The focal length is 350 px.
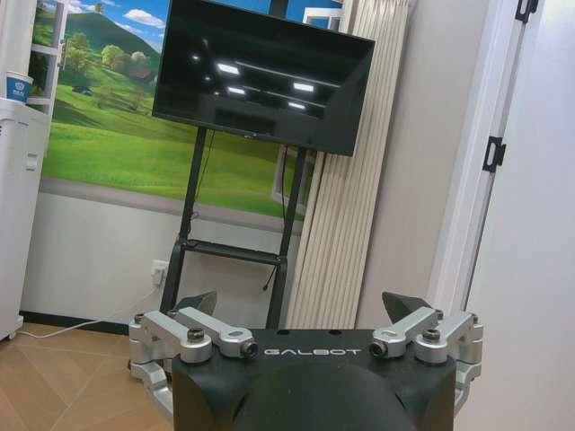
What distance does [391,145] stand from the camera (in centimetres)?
186.8

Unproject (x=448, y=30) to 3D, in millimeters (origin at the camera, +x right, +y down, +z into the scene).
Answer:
(720, -823, 1519)

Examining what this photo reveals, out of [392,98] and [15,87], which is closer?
[15,87]

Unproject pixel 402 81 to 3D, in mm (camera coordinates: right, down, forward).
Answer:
(637, -739, 1870)

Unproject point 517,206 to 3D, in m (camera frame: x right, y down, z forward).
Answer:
(0.837, -0.045, 1.252)

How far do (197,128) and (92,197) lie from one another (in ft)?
2.113

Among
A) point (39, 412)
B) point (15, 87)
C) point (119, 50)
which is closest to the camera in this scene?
point (39, 412)

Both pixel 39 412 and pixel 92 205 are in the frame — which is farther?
pixel 92 205

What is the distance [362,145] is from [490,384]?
3.890ft

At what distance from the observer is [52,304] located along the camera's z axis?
183.8 cm

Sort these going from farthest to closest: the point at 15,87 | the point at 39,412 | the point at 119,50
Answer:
the point at 119,50, the point at 15,87, the point at 39,412

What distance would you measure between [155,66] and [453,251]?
1.634 metres

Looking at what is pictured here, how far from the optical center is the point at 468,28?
138.4cm

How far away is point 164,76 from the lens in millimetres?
1577

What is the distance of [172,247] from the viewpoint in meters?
1.889

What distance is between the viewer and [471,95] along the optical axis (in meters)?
1.271

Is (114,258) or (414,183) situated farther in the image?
(114,258)

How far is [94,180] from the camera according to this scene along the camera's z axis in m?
1.803

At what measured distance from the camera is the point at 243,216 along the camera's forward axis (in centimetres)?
192.4

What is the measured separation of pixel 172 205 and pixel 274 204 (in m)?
0.547

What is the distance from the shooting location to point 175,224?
6.173 feet

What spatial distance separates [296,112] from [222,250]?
0.741 m

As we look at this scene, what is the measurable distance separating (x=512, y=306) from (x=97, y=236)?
6.256ft
